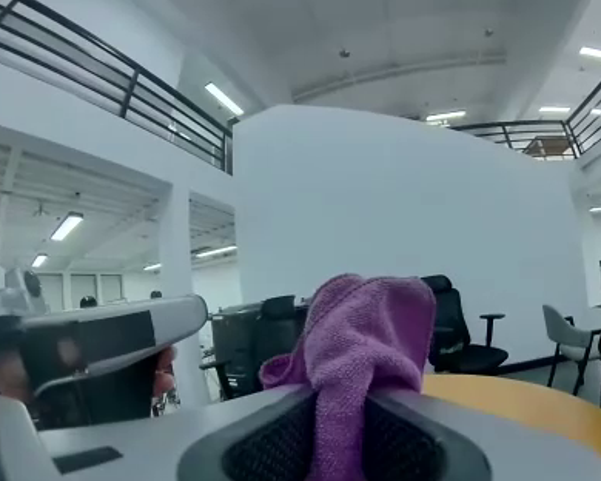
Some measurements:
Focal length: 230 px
point x=473, y=373 / point x=540, y=201 distance (feet): 6.5
dist point x=318, y=122 to point x=513, y=167 (feet): 7.6
range to point x=540, y=201 (feet): 5.5
camera depth of point x=318, y=122 (feet): 9.1
farther object (point x=513, y=167 | point x=473, y=373): point x=513, y=167
lens-to-point x=219, y=322 distance (feet): 6.3
nearer to lens (point x=372, y=105 / point x=521, y=187): point x=521, y=187
